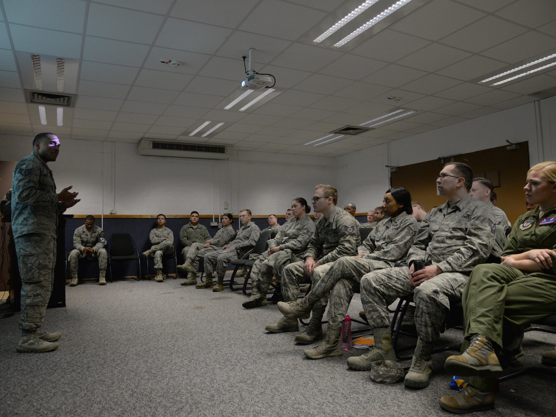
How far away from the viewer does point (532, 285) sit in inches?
69.1

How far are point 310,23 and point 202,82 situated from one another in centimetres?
195

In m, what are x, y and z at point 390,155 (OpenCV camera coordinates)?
(2.62, -1.22, 8.60)

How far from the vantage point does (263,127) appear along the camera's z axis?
7295 millimetres

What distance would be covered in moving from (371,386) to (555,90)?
220 inches

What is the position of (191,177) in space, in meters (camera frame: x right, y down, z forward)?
(-2.04, -0.73, 8.84)

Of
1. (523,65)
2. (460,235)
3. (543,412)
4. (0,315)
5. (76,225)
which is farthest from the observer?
(76,225)

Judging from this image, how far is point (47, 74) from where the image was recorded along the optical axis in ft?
15.2

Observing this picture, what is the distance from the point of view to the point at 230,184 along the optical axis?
9.20 meters

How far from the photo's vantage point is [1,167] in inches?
240

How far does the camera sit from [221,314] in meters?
3.83

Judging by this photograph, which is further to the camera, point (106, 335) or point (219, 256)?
point (219, 256)

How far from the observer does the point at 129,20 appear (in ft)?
11.6

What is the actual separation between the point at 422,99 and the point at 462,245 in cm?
428

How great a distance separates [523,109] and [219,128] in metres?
5.31

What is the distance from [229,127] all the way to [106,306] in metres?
4.12

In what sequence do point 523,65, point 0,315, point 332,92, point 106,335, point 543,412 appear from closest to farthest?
point 543,412, point 106,335, point 0,315, point 523,65, point 332,92

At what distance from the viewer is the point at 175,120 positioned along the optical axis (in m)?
6.70

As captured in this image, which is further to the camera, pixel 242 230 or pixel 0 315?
pixel 242 230

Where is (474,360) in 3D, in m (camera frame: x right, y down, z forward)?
(0.84, 0.65, 1.58)

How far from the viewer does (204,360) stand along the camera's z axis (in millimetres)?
2450

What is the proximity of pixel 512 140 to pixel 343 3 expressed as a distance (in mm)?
4447

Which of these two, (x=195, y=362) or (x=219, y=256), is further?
(x=219, y=256)
